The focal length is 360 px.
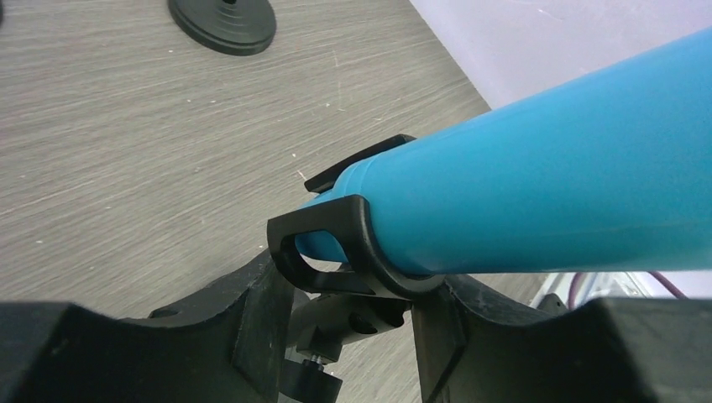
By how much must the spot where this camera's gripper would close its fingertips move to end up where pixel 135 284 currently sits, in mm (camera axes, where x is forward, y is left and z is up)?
(104, 152, -39)

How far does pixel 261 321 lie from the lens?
92mm

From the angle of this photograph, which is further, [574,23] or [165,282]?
[574,23]

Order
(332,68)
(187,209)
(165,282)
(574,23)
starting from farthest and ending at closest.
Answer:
(574,23)
(332,68)
(187,209)
(165,282)

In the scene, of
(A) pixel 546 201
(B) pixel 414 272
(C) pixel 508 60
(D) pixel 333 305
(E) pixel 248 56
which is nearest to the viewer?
(A) pixel 546 201

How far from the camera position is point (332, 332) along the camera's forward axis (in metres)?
0.127

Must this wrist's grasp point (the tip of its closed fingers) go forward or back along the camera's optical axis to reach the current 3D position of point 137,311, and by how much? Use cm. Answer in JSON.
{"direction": "forward", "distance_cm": 9.7}

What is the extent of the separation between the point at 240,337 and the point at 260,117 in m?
0.317

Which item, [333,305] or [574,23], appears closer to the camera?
[333,305]

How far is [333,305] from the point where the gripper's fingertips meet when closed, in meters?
0.030

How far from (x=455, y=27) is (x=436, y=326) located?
2.014 feet

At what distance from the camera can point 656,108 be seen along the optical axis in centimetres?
4.5

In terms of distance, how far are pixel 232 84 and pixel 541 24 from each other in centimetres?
44.2

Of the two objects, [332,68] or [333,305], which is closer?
[333,305]

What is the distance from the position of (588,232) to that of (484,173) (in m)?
0.018

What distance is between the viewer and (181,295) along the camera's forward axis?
0.865 feet

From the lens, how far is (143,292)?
0.253 metres

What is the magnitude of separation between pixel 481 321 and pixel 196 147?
30.9cm

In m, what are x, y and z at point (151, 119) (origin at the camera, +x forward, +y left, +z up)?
(0.308, 0.174, 0.072)

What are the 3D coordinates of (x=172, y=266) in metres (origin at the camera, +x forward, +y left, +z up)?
(0.269, 0.136, -0.047)

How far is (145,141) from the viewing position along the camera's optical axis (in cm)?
29.8

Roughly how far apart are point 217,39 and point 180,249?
8.58 inches

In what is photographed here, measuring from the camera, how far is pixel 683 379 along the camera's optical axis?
0.030 metres

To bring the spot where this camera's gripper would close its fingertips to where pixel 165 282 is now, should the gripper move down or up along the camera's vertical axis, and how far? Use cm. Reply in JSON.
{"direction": "down", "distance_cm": 4.0}

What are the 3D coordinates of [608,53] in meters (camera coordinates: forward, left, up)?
(0.481, -0.339, 0.202)

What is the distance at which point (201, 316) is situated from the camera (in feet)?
0.230

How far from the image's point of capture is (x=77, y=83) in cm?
29.0
